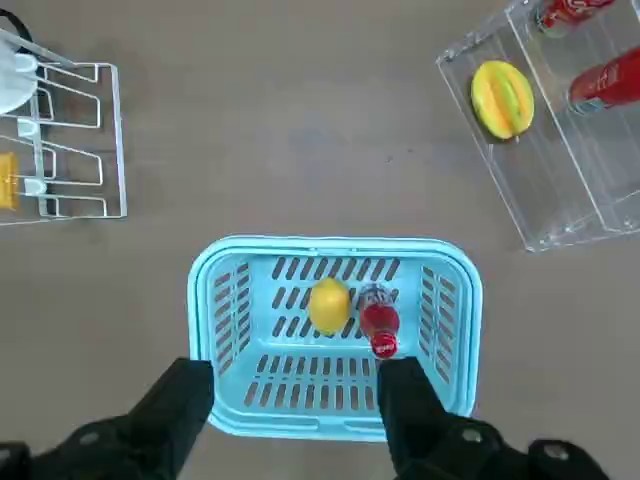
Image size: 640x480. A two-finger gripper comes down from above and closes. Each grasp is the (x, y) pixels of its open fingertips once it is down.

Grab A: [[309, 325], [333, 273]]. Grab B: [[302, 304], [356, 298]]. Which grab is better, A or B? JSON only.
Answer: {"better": "A", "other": "blocked"}

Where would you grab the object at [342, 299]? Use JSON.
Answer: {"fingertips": [[309, 281], [346, 326]]}

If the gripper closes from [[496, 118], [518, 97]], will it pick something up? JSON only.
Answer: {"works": false, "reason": "slips"}

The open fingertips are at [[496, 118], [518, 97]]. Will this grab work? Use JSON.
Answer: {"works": false, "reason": "slips"}

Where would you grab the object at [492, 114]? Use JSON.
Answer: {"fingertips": [[472, 118], [531, 79]]}

